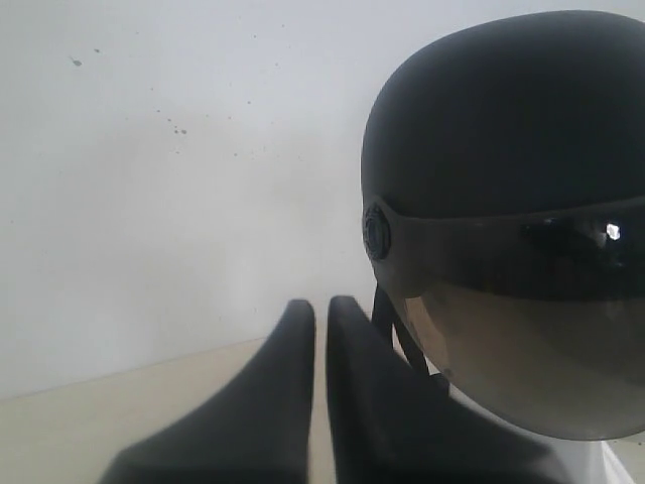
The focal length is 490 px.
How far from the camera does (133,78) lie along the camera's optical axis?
588 millimetres

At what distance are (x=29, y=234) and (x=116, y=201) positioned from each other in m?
0.102

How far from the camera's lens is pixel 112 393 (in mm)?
625

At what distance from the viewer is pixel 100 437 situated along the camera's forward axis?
0.545m

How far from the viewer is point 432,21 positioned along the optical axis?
696 millimetres

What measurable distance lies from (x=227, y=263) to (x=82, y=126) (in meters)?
0.243

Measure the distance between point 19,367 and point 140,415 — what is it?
17.4 cm

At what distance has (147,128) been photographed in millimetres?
606

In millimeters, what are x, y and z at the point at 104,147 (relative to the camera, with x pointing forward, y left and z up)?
(595, 257, 86)

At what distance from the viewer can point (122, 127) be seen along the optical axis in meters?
0.597

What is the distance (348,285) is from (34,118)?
0.455 metres

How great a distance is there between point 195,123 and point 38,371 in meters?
0.367

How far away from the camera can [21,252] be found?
590 mm

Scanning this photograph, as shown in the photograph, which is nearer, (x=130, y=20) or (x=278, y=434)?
(x=278, y=434)

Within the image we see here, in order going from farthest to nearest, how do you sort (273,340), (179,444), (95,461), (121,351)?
(121,351)
(95,461)
(273,340)
(179,444)

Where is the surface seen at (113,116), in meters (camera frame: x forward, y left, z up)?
(0.590, 0.245, 0.122)

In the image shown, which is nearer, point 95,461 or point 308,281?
point 95,461

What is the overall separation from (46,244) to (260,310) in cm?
28.1

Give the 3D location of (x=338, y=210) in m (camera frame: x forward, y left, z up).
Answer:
(0.709, -0.025, 0.014)

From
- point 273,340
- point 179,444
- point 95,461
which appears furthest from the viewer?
point 95,461

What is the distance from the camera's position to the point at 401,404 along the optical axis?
2.81 inches

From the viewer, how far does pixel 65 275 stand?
61.1 cm
